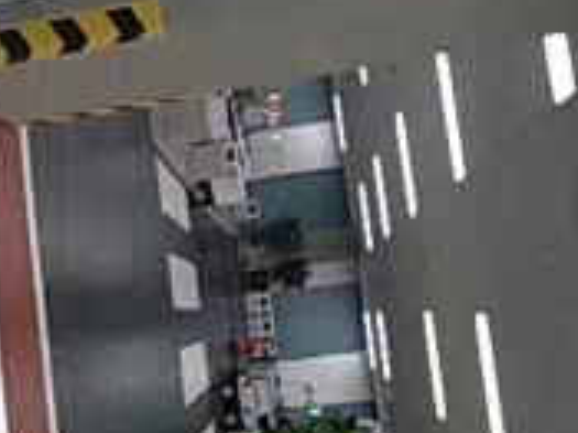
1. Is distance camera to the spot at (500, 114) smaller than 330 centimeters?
no
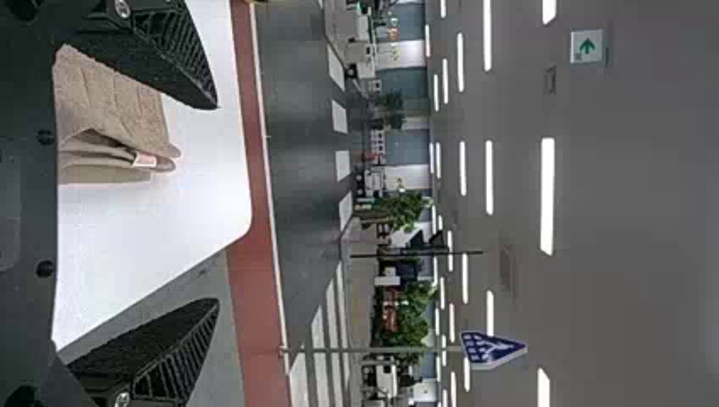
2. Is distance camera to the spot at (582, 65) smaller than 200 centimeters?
no
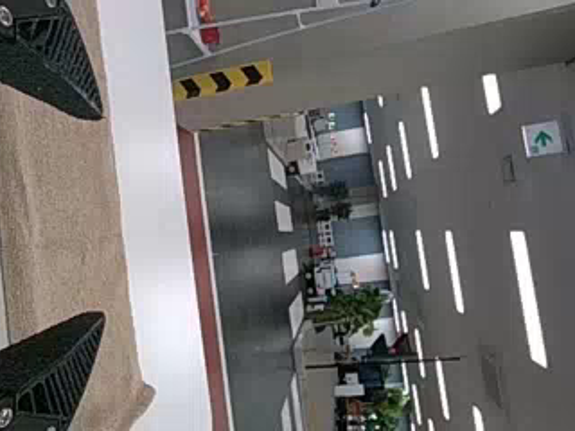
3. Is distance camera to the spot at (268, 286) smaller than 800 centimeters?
yes
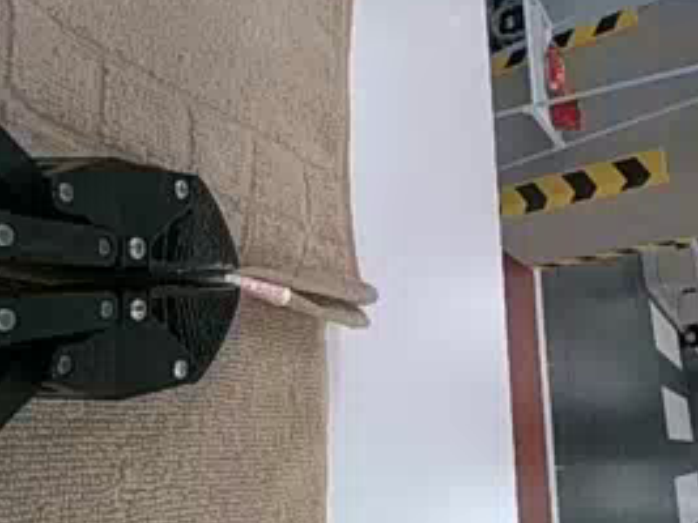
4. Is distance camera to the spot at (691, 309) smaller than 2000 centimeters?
yes
